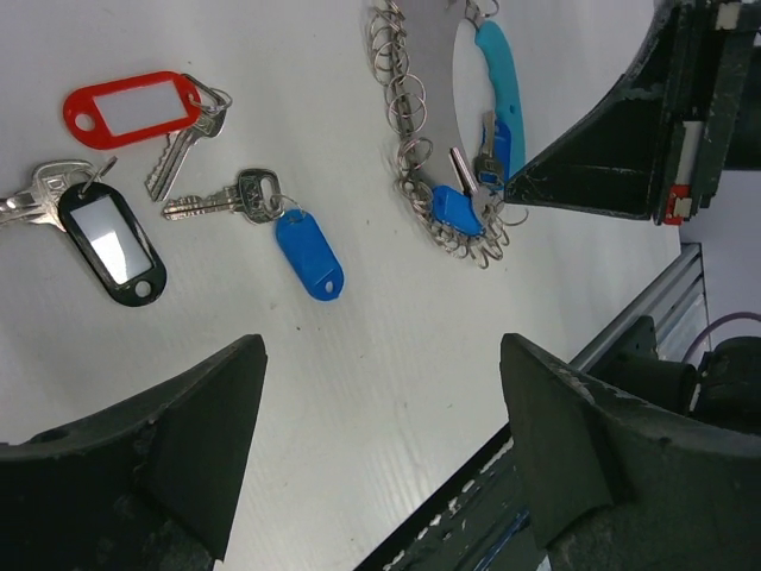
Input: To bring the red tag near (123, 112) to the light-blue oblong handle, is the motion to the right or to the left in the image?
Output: Right.
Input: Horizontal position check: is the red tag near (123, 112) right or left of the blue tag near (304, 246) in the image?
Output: Left.
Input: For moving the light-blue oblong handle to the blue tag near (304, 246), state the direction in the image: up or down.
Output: Down.
